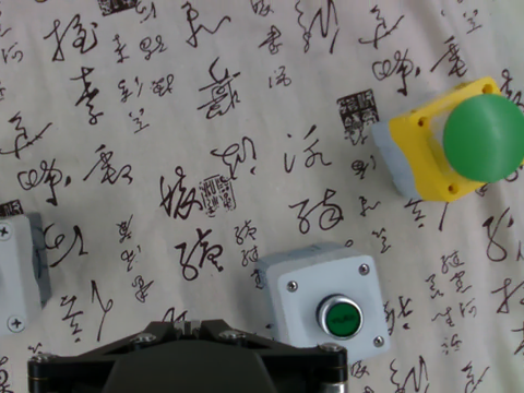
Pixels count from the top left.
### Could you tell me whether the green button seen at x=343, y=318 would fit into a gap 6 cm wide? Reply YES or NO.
YES

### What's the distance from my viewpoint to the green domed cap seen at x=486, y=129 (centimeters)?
It's 33 cm away.

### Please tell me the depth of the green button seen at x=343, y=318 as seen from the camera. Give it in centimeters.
Somewhere near 33 cm.

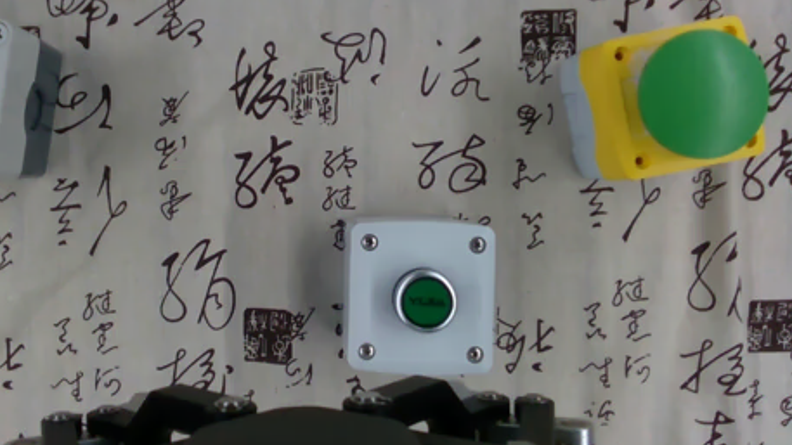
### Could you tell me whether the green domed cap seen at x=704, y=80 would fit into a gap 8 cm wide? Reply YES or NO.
YES

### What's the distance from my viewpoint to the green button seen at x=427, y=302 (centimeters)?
It's 36 cm away.

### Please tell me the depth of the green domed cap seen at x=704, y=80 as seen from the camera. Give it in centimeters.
Somewhere near 36 cm.

